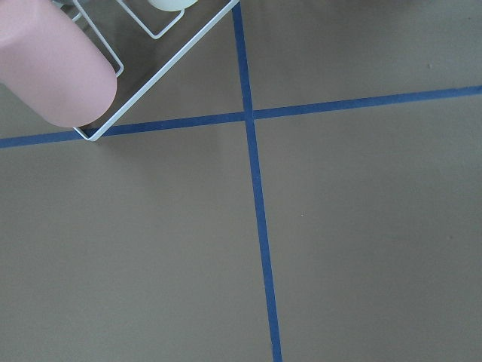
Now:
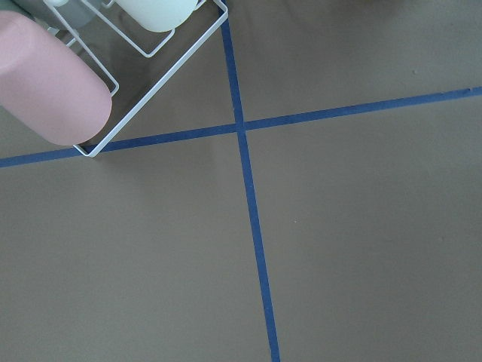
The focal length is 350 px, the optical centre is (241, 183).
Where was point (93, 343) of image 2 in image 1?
[90, 333]
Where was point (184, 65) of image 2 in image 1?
[193, 48]
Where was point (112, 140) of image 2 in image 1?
[115, 124]
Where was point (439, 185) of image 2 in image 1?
[449, 183]
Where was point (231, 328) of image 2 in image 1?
[232, 322]
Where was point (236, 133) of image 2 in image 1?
[244, 122]
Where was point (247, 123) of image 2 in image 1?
[256, 112]
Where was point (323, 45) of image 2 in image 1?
[337, 34]
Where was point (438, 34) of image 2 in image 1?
[456, 27]
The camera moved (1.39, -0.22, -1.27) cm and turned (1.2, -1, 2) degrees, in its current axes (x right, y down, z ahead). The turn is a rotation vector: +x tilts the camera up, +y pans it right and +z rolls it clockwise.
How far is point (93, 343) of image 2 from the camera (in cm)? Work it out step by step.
In image 1: (90, 333)
Lens distortion: small
With the camera's turn undone = (90, 333) rotated by (-1.2, 1, -2) degrees = (101, 346)
Parallax in x = 101 - 93 = 8 px, too small to triangulate
Depth ≈ 39.0 cm
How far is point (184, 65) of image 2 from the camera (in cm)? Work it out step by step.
In image 1: (193, 48)
Lens distortion: small
With the camera's turn undone = (193, 48) rotated by (-1.2, 1, -2) degrees = (195, 58)
Parallax in x = 195 - 184 = 11 px
Pixels from centre = 195 - 241 = -46 px
Depth = (focal length * move right - pixels from centre * move ahead) / parallax = (350 * 1.39 - (-46) * (-1.27)) / 11 = (486.5 - 58.42) / 11 = 428.08 / 11 = 38.9 cm
